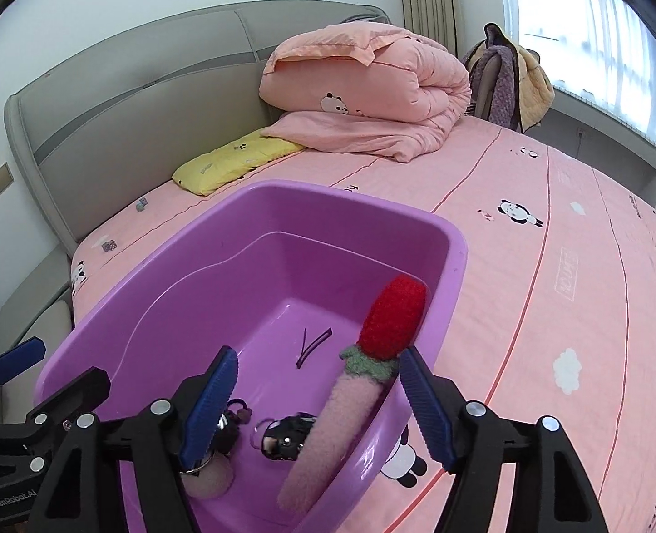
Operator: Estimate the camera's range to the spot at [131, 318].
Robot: 21.8 cm
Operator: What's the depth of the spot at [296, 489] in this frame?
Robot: 14.0 cm
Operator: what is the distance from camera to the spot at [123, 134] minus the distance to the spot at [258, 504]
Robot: 42.7 cm
